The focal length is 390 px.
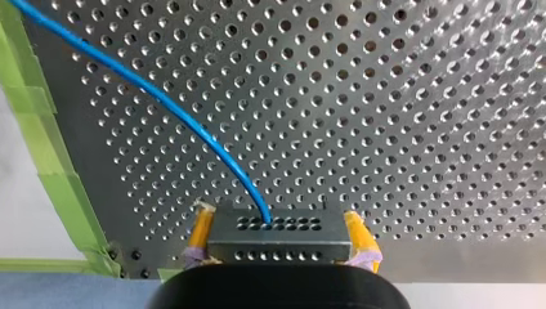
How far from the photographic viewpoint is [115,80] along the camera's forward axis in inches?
12.62

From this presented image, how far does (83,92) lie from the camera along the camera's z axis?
33.1cm

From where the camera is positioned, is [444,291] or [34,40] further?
[444,291]

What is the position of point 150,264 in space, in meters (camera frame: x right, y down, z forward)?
(-0.143, 0.114, 0.447)

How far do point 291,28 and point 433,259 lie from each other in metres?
0.267

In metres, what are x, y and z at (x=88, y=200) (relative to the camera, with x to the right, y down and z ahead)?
(-0.192, 0.036, 0.401)

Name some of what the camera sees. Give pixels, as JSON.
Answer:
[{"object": "grey metal connector", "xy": [277, 246]}, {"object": "blue cable", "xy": [174, 112]}]

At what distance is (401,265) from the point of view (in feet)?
1.320

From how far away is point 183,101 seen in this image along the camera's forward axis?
0.325 m

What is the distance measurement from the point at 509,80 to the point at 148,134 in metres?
0.293

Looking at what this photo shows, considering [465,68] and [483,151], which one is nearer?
[465,68]

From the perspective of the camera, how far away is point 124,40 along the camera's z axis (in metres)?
0.301

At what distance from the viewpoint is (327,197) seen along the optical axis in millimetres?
364

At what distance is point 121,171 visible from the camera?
0.374 meters

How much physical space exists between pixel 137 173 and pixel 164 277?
0.150 m

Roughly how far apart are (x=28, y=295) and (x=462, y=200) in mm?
590

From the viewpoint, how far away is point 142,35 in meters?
0.297
